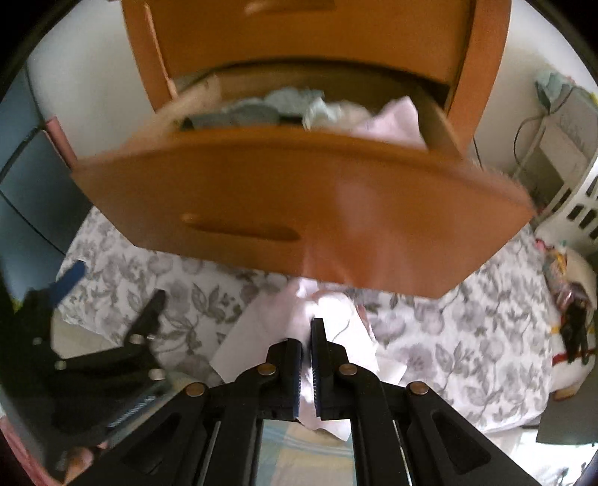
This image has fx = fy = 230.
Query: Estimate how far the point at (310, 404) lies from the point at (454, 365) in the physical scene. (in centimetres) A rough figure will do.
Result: 26 centimetres
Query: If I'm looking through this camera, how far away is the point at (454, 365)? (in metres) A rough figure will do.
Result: 0.27 metres
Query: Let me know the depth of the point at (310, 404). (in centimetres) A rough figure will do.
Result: 14 centimetres
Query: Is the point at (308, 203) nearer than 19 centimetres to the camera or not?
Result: yes
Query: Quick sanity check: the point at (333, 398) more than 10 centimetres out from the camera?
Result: no
